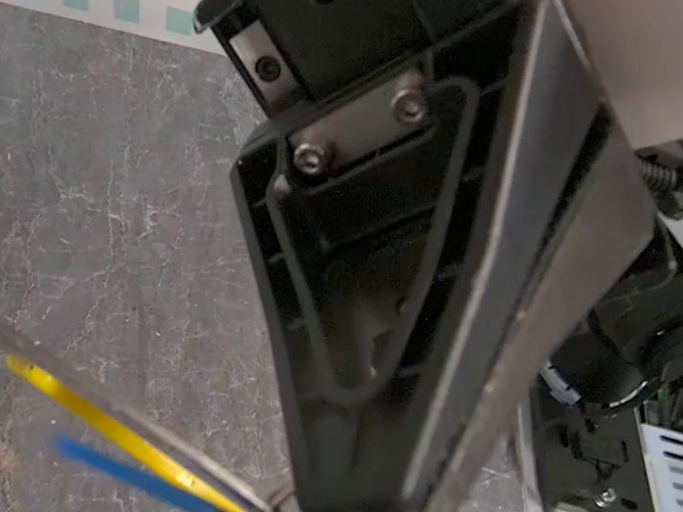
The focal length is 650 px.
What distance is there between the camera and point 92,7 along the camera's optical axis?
66.9 centimetres

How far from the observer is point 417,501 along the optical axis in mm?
77

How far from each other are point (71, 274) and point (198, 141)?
0.573 feet

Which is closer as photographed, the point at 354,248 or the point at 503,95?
the point at 503,95

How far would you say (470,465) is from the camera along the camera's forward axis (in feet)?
0.275

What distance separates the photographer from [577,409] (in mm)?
501

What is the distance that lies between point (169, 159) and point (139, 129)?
43mm

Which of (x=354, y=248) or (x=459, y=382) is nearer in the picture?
(x=459, y=382)

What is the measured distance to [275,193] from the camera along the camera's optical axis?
123 mm

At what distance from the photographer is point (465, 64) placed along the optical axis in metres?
0.115

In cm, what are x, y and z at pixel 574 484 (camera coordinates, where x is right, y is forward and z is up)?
(14.1, 46.3, -13.7)

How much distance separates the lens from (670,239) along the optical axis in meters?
0.400

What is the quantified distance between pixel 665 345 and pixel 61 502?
362mm

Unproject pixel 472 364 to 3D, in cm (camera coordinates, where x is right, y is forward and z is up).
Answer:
(1.5, 8.6, -1.2)

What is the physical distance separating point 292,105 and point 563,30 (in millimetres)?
55

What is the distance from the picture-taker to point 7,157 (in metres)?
0.502

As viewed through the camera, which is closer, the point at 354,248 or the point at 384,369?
the point at 384,369

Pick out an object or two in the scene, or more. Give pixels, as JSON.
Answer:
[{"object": "blue tag", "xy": [138, 474]}]
